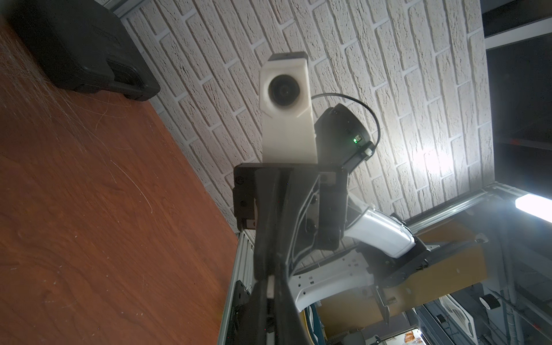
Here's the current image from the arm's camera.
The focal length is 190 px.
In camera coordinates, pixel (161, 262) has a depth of 14.1 in.
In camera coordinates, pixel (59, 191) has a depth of 10.3 in.
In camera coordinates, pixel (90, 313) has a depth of 9.2 in.
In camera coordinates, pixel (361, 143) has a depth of 9.9 in.
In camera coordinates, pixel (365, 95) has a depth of 23.2 in.
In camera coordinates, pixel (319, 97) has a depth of 23.2 in.
